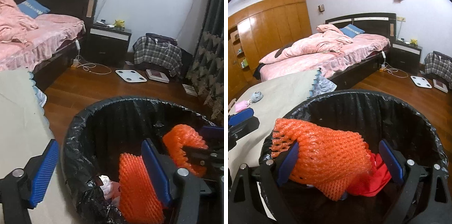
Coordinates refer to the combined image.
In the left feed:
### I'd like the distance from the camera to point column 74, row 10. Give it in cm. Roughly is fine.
177 centimetres

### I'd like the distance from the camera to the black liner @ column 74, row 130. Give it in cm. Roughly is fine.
23 centimetres

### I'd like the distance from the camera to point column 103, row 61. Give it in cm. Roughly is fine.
187 centimetres

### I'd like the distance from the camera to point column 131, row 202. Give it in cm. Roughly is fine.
23 centimetres

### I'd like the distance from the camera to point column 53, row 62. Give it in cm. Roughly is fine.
117 centimetres

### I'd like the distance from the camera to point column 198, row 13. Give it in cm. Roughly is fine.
166 centimetres

